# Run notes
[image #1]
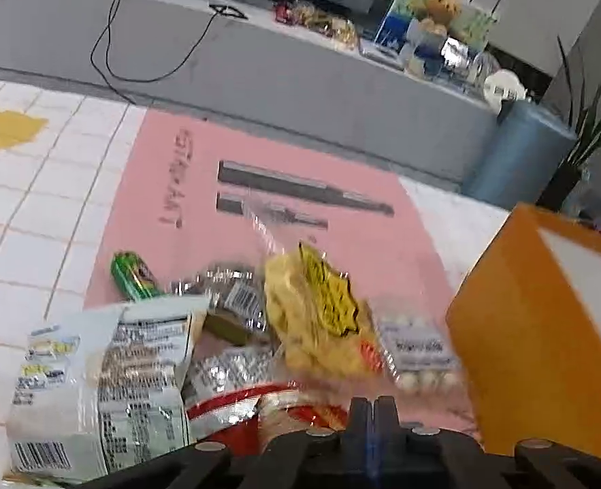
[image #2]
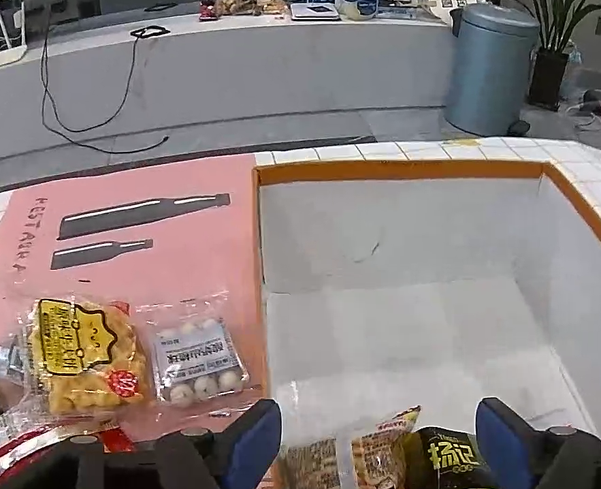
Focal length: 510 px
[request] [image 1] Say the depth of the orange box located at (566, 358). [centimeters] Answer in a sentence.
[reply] The distance between the lens and the orange box located at (566, 358) is 24.3 cm.
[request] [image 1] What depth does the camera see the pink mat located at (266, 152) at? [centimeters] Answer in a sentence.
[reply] The depth of the pink mat located at (266, 152) is 50.5 cm.
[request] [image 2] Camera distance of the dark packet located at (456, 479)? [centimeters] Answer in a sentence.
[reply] Along the camera's viewing axis, the dark packet located at (456, 479) is 23.4 cm out.
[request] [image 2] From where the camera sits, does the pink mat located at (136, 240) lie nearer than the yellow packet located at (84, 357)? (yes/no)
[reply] No.
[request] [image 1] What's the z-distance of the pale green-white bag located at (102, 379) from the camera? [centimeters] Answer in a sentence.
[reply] From the lens, the pale green-white bag located at (102, 379) is about 20.3 cm away.
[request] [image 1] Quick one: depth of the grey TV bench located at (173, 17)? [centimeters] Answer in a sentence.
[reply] The camera is separated from the grey TV bench located at (173, 17) by 129.3 cm.
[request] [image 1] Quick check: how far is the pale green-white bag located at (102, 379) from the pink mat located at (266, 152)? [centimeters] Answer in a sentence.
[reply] As the crow flies, the pale green-white bag located at (102, 379) to the pink mat located at (266, 152) is 33.9 cm.
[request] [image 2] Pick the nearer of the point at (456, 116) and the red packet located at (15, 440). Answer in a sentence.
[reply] From the camera's viewpoint, the closer of the point at (456, 116) and the red packet located at (15, 440) is the red packet located at (15, 440).
